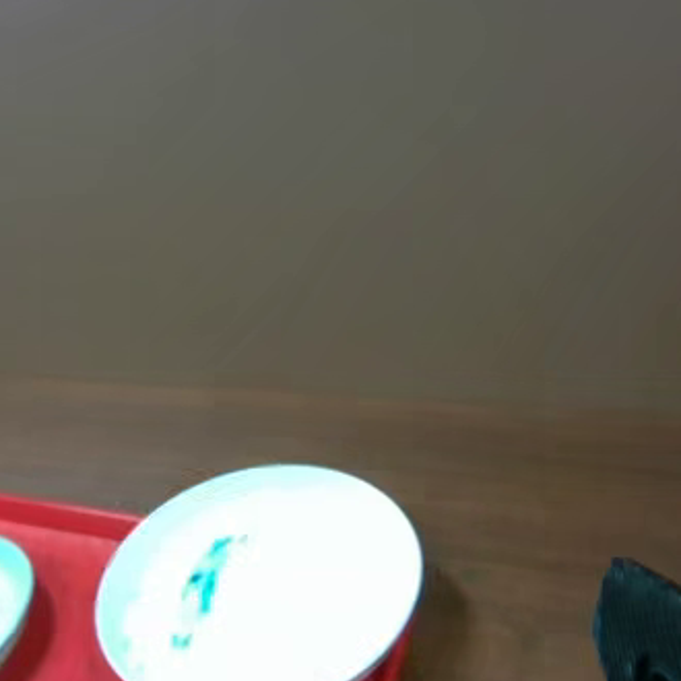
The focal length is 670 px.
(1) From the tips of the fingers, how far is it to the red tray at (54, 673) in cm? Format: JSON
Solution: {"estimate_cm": 32.6}
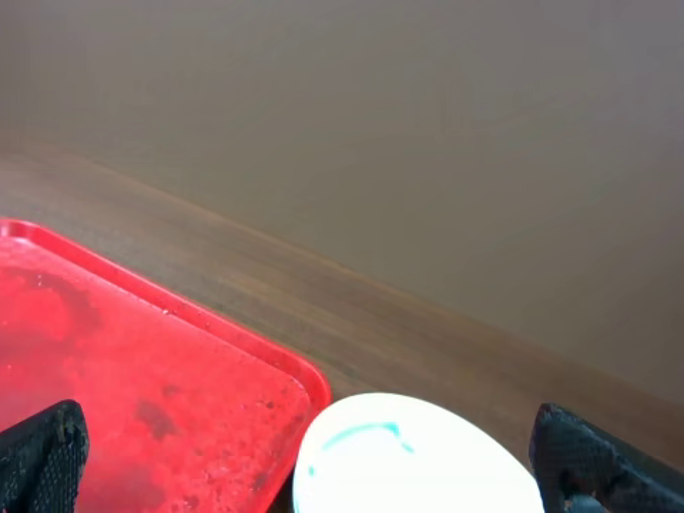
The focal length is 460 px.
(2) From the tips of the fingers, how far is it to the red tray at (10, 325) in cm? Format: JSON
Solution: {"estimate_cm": 36.3}
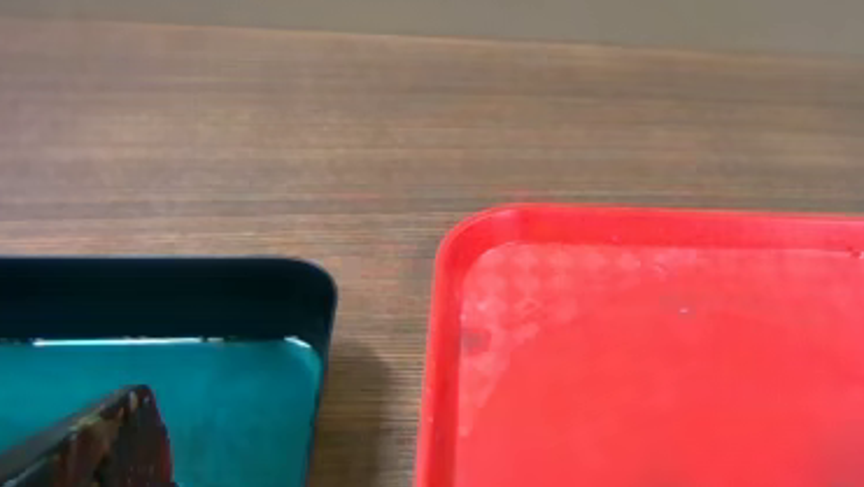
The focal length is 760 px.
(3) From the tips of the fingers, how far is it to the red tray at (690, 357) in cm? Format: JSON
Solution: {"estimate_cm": 25.3}
